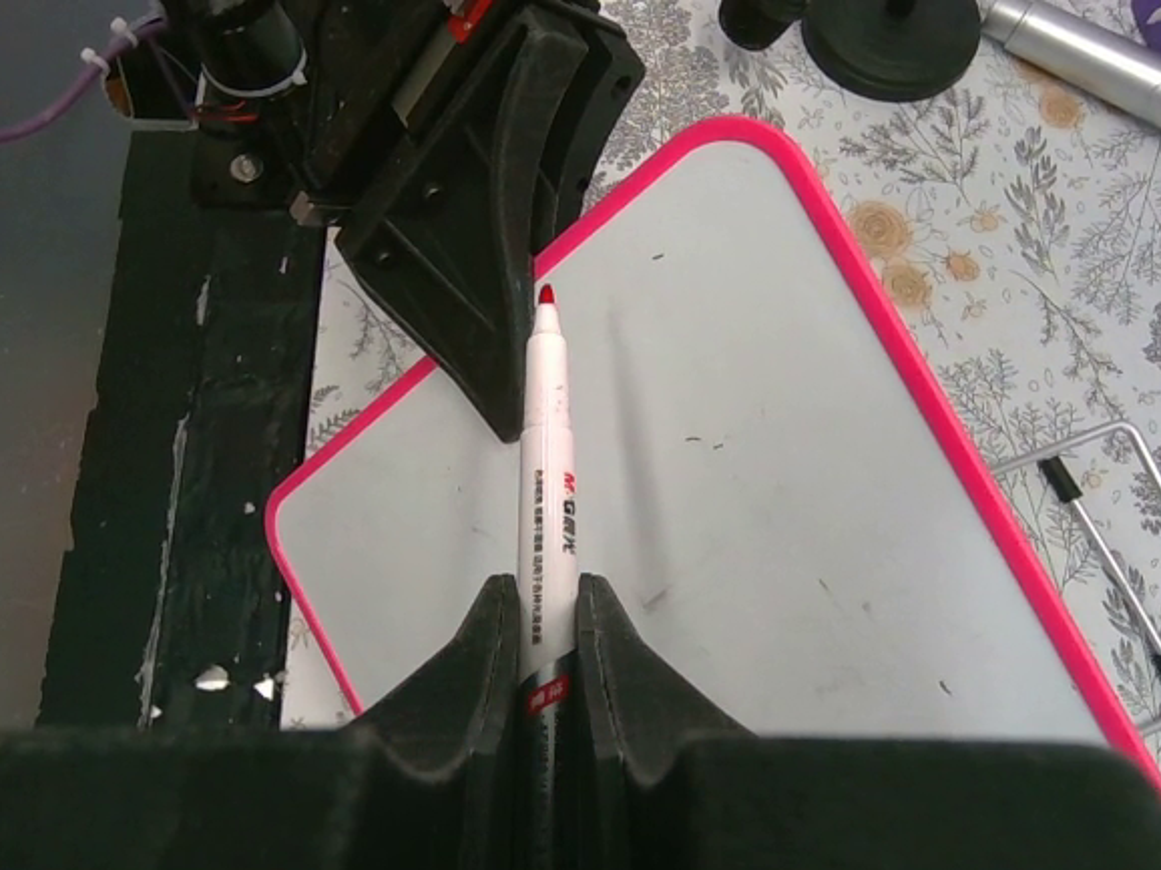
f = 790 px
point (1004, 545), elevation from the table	0.23 m.
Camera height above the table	0.41 m.
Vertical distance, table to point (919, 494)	0.23 m.
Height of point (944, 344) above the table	0.00 m.
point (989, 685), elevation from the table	0.21 m.
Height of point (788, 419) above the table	0.22 m.
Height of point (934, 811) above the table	0.38 m.
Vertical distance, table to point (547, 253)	0.20 m.
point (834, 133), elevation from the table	0.00 m.
